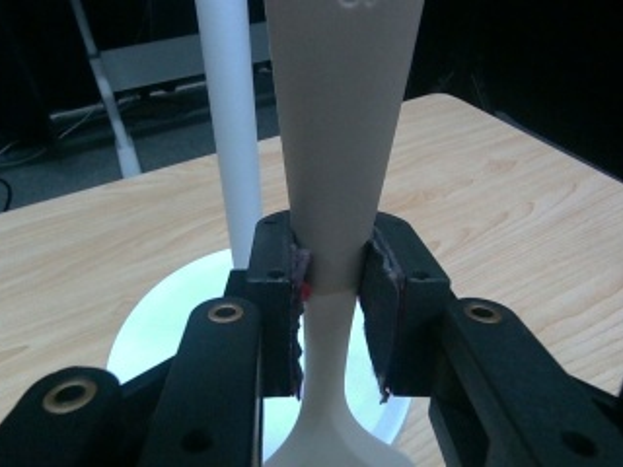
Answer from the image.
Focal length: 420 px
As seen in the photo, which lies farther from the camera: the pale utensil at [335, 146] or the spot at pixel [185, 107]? The spot at pixel [185, 107], it's more distant.
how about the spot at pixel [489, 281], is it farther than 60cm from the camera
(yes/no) No.
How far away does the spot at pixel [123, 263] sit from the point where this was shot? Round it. Close to 37cm.
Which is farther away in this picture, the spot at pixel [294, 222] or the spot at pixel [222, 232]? I'd go with the spot at pixel [222, 232].
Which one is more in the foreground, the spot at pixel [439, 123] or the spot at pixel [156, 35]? The spot at pixel [439, 123], I think.
